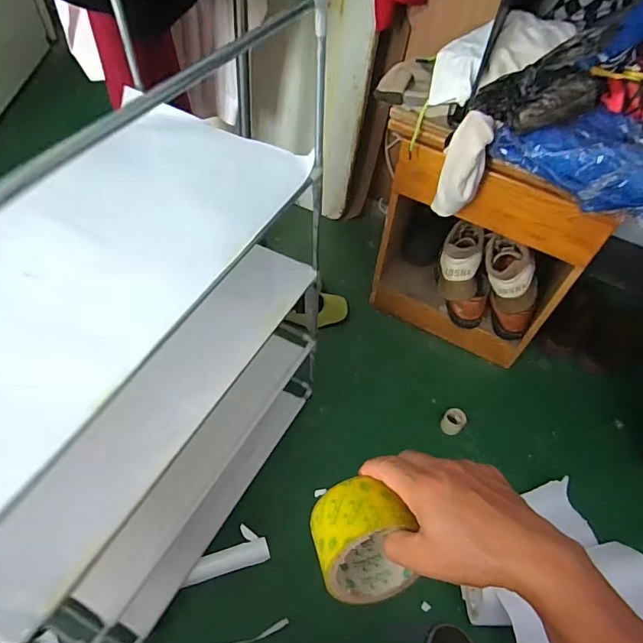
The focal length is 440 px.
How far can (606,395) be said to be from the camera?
3.662 ft

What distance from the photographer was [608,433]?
1103mm

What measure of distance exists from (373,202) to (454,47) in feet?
2.304

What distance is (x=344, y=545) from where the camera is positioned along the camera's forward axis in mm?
320

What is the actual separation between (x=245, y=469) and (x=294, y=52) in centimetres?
106.0

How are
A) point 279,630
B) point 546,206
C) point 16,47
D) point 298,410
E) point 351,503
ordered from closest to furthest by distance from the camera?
point 351,503 < point 279,630 < point 546,206 < point 298,410 < point 16,47

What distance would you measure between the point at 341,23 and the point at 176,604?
4.197ft

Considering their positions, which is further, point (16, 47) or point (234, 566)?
point (16, 47)

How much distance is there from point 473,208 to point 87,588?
864mm

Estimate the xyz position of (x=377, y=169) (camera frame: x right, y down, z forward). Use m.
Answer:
(0.169, -0.436, 1.392)

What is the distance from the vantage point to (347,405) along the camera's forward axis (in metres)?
1.020

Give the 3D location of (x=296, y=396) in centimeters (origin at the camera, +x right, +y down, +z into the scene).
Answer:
(-5.4, 17.0, 93.0)

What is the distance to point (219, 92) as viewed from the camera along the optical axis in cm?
114.2

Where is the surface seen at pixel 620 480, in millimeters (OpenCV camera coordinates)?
(775, 420, 1073)

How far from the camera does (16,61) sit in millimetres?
1823

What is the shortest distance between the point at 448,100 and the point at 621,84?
232 millimetres

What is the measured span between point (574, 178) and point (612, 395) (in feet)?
2.439

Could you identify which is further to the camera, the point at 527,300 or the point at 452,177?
the point at 527,300

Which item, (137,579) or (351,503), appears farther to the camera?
(137,579)

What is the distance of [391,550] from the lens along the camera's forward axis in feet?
1.020

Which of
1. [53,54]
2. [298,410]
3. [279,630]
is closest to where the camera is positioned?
[279,630]

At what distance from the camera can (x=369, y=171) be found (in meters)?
1.381

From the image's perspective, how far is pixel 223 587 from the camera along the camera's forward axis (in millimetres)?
726
